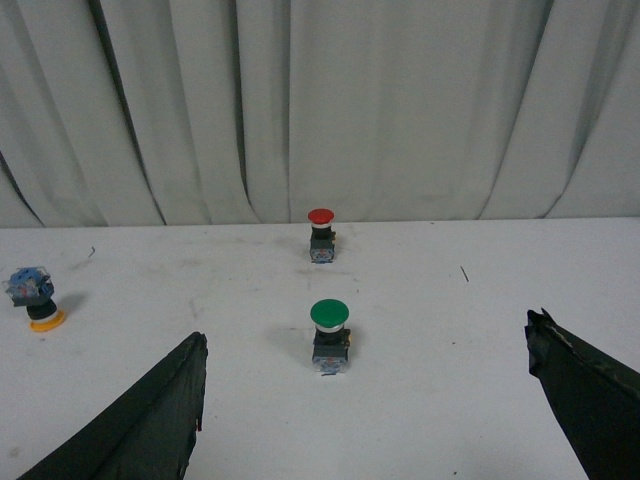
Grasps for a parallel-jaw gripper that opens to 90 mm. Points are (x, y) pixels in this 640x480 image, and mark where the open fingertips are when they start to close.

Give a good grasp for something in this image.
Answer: [[295, 233], [348, 232]]

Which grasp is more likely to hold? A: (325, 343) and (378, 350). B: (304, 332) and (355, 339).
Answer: B

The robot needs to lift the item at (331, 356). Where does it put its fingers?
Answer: [[301, 332], [359, 336]]

